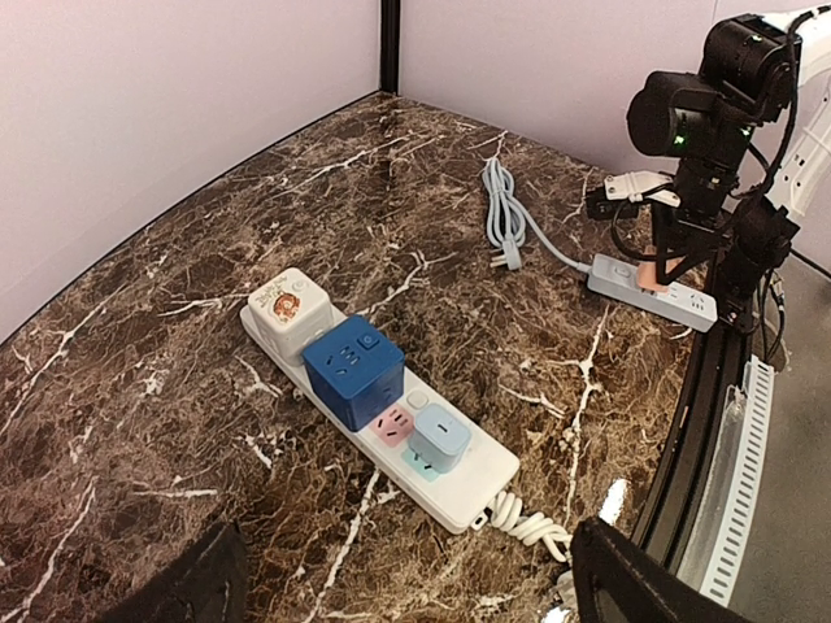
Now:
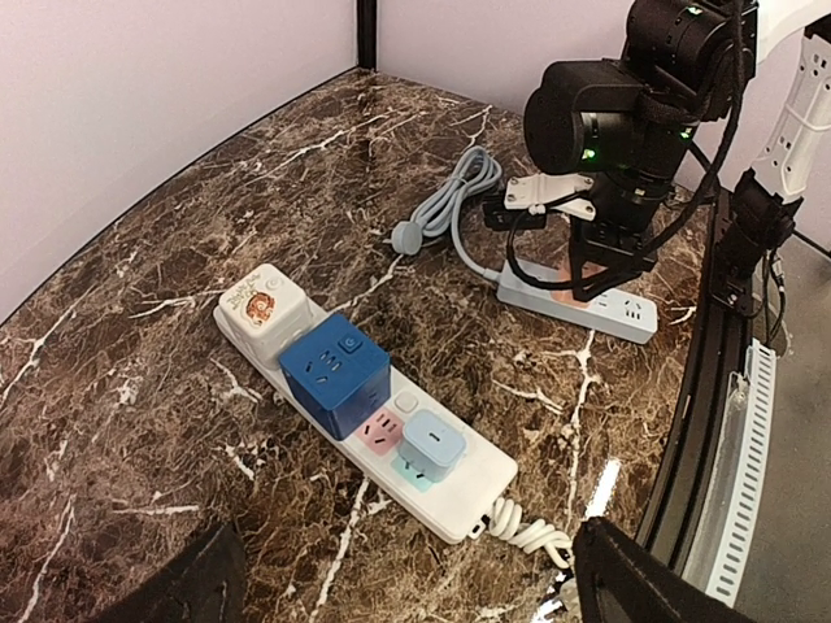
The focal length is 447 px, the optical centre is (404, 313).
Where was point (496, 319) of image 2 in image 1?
[504, 330]
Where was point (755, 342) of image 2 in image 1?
[753, 358]
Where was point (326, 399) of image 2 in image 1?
[345, 388]
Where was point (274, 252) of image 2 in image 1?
[298, 261]
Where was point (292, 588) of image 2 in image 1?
[302, 570]
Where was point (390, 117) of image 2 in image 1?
[410, 139]
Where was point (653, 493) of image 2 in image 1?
[650, 496]
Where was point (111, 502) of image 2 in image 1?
[132, 484]
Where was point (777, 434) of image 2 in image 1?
[773, 445]
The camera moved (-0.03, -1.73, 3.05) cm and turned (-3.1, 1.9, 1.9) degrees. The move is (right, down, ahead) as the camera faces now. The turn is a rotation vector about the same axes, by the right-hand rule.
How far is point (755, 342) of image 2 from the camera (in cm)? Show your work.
Match in image 1: (753, 358)
Lens distortion: too large to triangulate
Depth ≈ 43.0 cm
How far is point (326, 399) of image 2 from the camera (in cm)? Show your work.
Match in image 1: (345, 388)
Lens distortion: small
Without the rotation = (345, 388) rotated by (3.1, -1.9, -1.9) degrees = (332, 366)
Disparity in y = 366 − 399 = -33 px
Pixels from centre = 366 − 313 = 53 px
Depth = (focal length × move down − pixels from centre × move ahead) ÷ disparity = (447 × (-1.73) − 53 × 3.05) ÷ (-33) = (-773.31 − 161.65) ÷ (-33) = -934.96 ÷ (-33) = 28.3 cm
